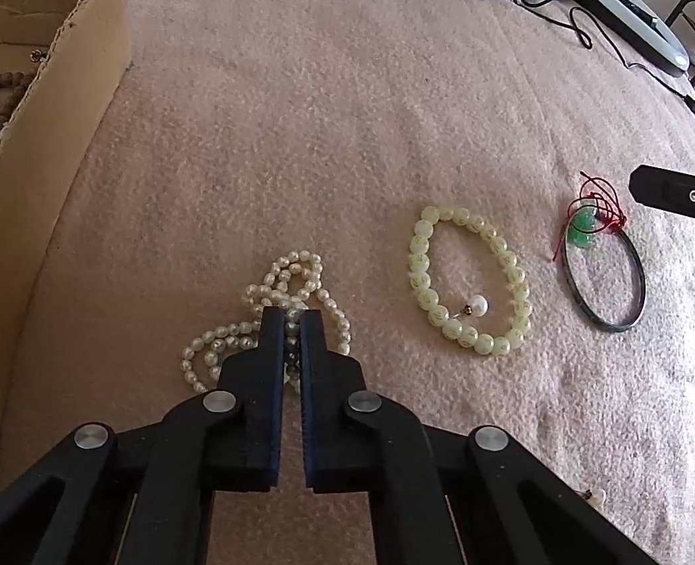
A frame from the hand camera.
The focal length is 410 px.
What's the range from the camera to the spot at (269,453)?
7.0 cm.
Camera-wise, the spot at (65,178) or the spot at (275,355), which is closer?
The spot at (275,355).
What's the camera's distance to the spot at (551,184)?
19.9 cm.
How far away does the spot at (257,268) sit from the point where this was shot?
14.2 cm.
